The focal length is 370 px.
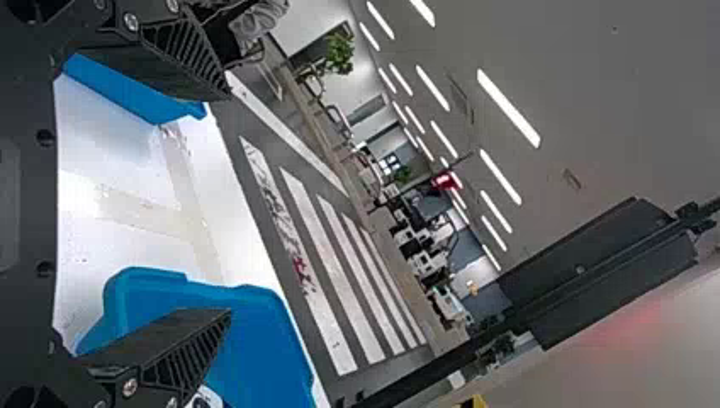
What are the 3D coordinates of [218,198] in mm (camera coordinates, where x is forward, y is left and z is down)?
(643, 258, -7)

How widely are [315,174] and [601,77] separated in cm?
390.6

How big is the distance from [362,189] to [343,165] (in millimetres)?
649

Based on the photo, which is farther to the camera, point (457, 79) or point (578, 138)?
point (457, 79)

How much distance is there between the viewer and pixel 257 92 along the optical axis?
516.4cm

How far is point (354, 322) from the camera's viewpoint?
343.4cm

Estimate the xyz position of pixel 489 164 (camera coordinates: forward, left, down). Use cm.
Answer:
(649.9, -218.9, -67.6)

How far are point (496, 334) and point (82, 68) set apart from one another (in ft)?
4.950

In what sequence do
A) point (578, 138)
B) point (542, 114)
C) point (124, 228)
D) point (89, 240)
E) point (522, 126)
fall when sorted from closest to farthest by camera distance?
point (89, 240) → point (124, 228) → point (578, 138) → point (542, 114) → point (522, 126)

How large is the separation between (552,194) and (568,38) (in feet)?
8.233

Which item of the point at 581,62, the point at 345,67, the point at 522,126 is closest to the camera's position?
the point at 581,62

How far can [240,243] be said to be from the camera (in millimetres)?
621

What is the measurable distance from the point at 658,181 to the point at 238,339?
3390mm

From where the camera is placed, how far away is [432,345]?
6539 millimetres

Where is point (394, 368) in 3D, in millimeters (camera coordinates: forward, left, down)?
(3797, -300, 1712)

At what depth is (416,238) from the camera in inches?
373.39

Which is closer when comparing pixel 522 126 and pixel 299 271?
pixel 299 271

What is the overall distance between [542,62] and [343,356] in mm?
3117

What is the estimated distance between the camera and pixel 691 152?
7.747 ft

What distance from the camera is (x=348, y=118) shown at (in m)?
8.082

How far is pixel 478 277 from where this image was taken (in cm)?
993.5

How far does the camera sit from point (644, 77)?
7.835 feet
